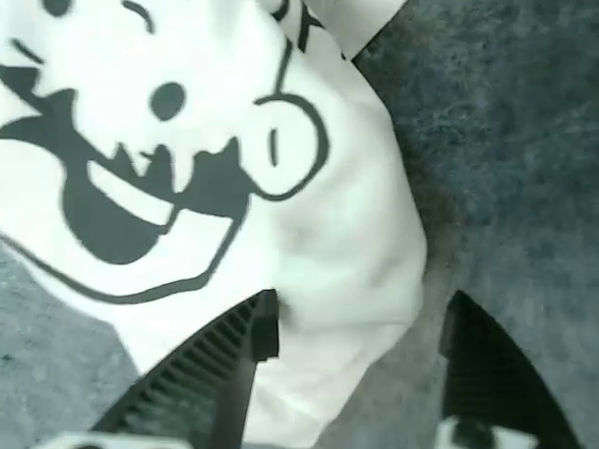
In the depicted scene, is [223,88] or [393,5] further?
[393,5]

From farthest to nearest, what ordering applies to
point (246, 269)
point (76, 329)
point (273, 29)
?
point (76, 329) → point (246, 269) → point (273, 29)

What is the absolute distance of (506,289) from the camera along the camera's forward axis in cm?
15.4

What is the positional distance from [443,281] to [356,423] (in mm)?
70

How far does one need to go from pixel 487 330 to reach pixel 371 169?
5.0 centimetres

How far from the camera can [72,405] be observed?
22.0cm

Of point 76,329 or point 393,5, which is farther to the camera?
point 76,329

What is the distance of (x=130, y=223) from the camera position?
0.139 metres

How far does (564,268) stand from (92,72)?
15.8 centimetres

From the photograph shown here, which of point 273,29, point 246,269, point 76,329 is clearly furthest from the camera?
point 76,329

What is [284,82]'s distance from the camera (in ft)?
0.383

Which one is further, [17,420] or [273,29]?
[17,420]

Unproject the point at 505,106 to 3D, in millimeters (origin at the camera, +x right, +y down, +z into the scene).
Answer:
(66, -38, 144)

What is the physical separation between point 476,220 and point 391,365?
0.064 m

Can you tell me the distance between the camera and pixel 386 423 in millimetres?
177

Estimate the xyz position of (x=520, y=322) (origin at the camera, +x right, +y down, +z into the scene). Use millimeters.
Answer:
(77, 34, 155)

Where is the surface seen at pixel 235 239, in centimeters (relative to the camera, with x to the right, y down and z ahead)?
(-1.9, 0.4, 13.3)

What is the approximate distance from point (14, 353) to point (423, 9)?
24.0cm

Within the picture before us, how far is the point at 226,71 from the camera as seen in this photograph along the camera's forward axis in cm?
11.9

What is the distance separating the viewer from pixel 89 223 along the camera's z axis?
14.2 centimetres

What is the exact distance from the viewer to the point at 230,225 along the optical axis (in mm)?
132

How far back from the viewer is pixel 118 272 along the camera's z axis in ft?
0.474

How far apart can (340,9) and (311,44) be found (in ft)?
0.114
